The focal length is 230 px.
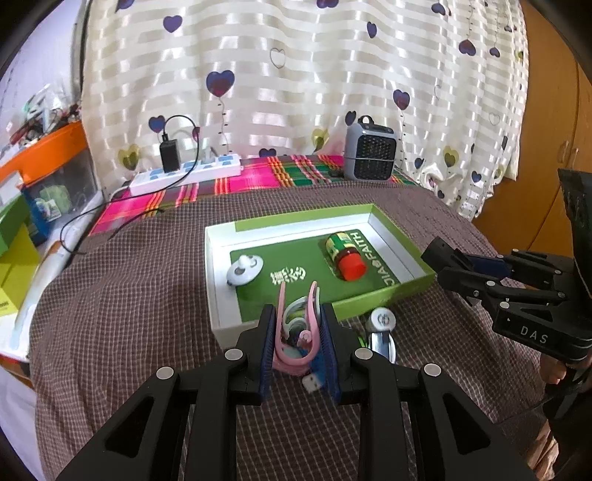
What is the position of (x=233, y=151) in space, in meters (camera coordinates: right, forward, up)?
(-0.156, 0.522, 0.251)

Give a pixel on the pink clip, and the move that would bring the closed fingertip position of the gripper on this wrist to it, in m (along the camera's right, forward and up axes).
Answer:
[296,332], offset (0.001, -0.023, -0.005)

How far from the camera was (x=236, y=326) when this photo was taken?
0.543ft

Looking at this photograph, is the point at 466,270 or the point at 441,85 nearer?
the point at 466,270

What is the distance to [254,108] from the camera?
446 mm

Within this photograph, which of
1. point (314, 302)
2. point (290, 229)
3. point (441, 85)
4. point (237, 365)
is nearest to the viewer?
point (237, 365)

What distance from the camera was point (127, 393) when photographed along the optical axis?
13.6 centimetres

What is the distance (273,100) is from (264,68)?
85 mm

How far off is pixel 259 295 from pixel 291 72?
0.487 m

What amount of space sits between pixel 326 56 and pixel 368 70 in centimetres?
11.9

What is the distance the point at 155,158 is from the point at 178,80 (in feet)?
0.689

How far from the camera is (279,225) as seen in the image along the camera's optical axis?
11.69 inches

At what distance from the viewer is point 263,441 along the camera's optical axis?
128 millimetres

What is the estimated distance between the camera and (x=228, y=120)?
453 millimetres

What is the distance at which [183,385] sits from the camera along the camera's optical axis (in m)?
0.061

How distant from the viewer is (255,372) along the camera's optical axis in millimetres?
70

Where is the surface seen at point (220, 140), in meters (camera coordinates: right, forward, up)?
(-0.181, 0.486, 0.269)

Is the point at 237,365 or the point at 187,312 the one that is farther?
the point at 187,312
